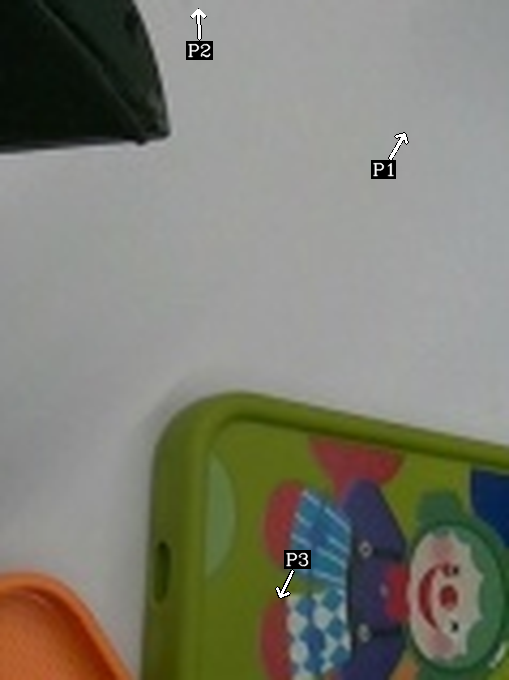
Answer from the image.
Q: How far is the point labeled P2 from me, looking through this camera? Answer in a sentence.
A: From the look of it, the point labeled P2 is 224 mm from the camera.
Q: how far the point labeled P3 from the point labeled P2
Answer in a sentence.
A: Going straight from the point labeled P3 to the point labeled P2 covers 132 mm.
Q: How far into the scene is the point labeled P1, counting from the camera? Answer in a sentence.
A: Seen from the camera, the point labeled P1 lies at a depth of 255 mm.
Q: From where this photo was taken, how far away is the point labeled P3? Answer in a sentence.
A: From the viewpoint of this photo, the point labeled P3 is 183 mm away.
